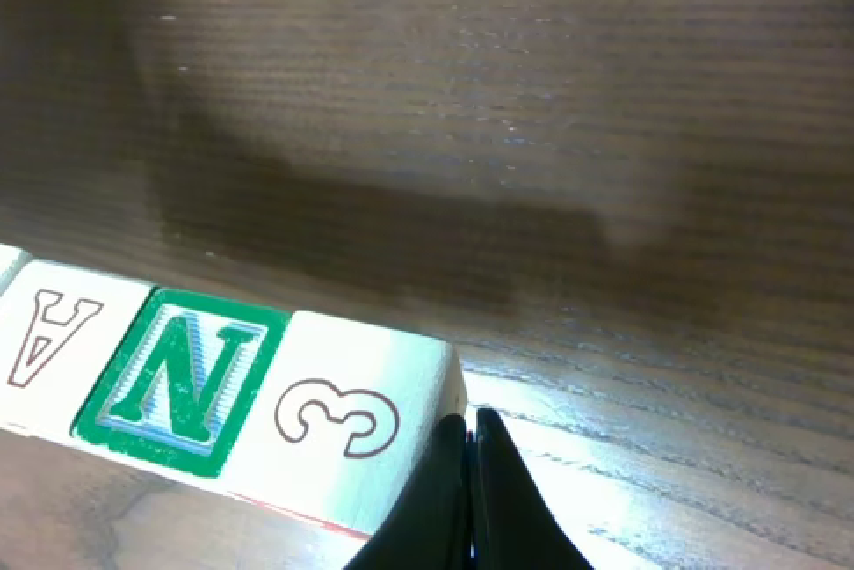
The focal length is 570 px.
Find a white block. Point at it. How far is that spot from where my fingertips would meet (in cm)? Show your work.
Where the fingertips would meet: at (454, 460), depth ≈ 9.5 cm
White block: at (364, 382), depth ≈ 9.1 cm
Ahead = object depth - fingertip depth = 9.1 - 9.5 = -0.4 cm
Right of the fingertips ≈ -1.4 cm
Down from the fingertips ≈ -1.4 cm
Distance = sqrt(ahead^2 + right^2 + down^2) = sqrt((-0.4)^2 + (-1.4)^2 + (-1.4)^2) = 2.0 cm
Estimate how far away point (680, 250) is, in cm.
13.4
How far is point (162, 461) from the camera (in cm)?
8.9
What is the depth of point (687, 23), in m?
0.133
